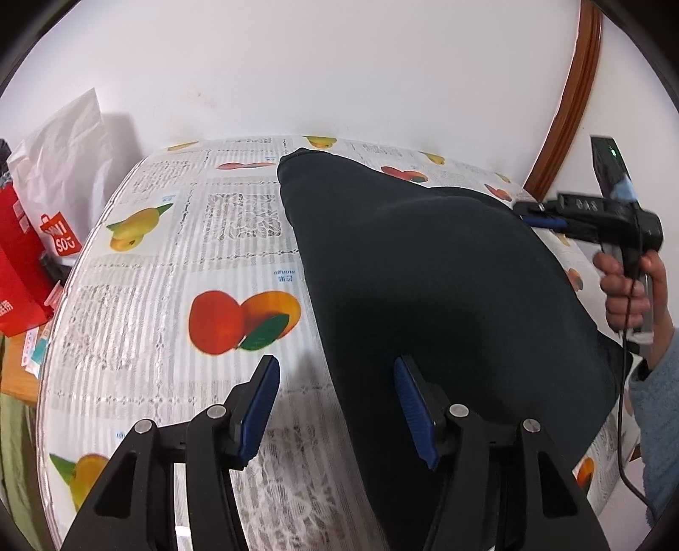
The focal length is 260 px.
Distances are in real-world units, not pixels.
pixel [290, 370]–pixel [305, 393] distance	1.8 cm
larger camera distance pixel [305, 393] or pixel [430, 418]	pixel [305, 393]
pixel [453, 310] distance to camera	13.3 cm
